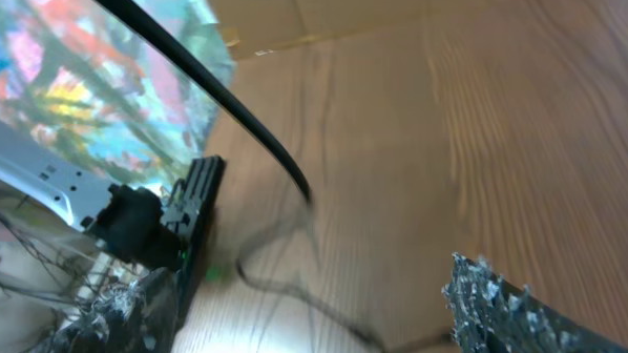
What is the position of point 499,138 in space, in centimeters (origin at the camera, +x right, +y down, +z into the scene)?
(26.6, -5.5, 49.7)

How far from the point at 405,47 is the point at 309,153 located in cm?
31.3

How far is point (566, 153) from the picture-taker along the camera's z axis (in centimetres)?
45.1

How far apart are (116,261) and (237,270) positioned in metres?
0.160

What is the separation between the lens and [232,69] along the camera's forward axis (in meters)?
0.871

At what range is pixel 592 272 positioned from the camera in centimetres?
36.0

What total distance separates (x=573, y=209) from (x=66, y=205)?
1.920 ft

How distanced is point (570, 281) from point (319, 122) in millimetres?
432

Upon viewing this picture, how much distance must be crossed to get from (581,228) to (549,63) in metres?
0.302

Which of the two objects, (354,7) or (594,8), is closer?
(594,8)

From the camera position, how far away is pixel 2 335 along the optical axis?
1509 millimetres

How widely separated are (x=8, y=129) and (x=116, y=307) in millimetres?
403

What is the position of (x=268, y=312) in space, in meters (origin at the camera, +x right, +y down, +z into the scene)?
(-0.059, 0.176, 0.439)

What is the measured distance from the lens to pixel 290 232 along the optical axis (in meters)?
0.505

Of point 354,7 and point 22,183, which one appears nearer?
point 22,183

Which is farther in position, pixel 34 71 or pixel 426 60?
pixel 34 71

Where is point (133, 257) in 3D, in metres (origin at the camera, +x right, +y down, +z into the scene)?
(-0.234, 0.106, 0.433)

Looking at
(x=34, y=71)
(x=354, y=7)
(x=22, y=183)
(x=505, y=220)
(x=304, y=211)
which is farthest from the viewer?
(x=34, y=71)

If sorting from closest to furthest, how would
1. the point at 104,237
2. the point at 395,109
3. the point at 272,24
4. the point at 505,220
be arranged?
1. the point at 104,237
2. the point at 505,220
3. the point at 395,109
4. the point at 272,24

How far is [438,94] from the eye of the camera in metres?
0.589

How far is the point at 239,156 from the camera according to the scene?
0.650 metres

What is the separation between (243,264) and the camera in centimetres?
49.7

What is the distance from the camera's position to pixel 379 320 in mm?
393
